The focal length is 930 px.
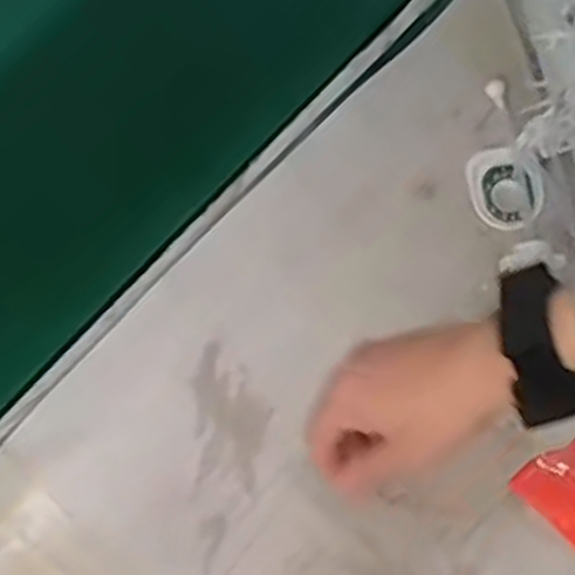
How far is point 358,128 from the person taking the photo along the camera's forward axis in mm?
641

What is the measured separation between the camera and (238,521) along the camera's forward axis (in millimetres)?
586

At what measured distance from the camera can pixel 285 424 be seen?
1.946 ft

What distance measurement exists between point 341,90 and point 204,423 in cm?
24.4

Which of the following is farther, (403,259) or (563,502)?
(403,259)

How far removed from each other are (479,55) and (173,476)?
0.349m

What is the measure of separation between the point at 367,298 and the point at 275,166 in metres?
0.108

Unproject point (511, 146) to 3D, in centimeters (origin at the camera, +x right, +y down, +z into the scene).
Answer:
(15.1, -9.5, 61.5)

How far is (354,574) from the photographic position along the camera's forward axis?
1.852 feet

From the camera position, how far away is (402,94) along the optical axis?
25.38 inches

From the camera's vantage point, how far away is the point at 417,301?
0.604 metres

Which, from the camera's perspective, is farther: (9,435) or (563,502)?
(9,435)

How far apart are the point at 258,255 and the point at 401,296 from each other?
98mm

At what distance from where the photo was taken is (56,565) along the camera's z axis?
23.65 inches

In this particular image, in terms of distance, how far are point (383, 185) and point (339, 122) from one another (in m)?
0.055

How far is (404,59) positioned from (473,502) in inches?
12.11

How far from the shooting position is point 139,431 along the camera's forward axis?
0.601 meters

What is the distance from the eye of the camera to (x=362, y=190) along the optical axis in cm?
63.1

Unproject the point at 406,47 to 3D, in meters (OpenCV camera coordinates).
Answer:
(0.084, -0.168, 0.652)

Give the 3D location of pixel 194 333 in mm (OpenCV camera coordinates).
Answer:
(-58, 30, 608)
